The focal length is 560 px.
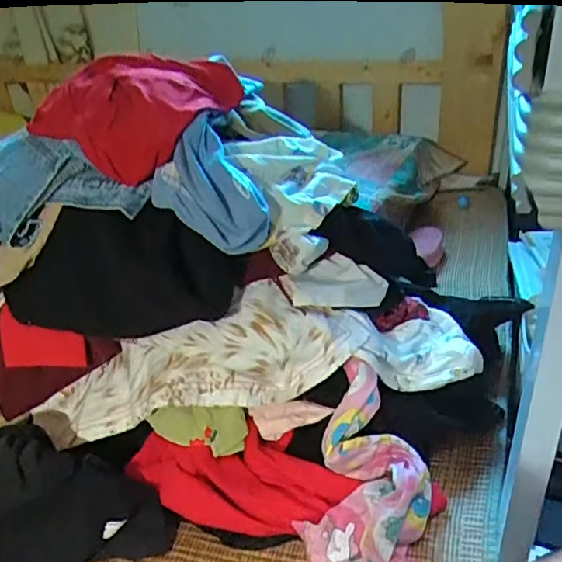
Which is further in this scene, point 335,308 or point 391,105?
point 391,105

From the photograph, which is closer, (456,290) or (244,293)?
(244,293)

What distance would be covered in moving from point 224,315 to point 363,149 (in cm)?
61.6

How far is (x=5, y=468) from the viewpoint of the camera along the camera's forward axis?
0.540 meters

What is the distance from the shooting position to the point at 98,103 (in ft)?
2.046

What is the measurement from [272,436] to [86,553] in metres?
0.213

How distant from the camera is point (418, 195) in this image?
1.045 meters

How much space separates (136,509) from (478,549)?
332 mm

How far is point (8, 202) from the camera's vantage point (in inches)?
24.81

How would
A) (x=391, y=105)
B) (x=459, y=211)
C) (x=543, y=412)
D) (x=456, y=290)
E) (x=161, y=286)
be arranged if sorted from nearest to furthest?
(x=543, y=412) < (x=161, y=286) < (x=456, y=290) < (x=459, y=211) < (x=391, y=105)

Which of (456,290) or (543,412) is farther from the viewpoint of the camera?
(456,290)

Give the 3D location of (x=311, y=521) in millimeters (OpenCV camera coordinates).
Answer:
(30, 233, 541)

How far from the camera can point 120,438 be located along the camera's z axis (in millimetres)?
612

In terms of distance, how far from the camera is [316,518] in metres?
0.543

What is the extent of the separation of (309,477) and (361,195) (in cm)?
54.3

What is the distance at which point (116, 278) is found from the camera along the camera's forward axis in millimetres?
561

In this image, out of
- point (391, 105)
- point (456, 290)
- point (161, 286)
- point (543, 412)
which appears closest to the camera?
point (543, 412)

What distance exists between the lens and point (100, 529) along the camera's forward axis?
1.800 ft

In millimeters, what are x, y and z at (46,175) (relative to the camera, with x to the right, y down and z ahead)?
(-255, -115, 607)

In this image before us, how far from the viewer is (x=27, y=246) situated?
61.3cm

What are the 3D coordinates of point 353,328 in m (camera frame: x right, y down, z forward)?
(0.077, 0.050, 0.587)

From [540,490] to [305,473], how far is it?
21.4cm

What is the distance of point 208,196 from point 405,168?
0.559m
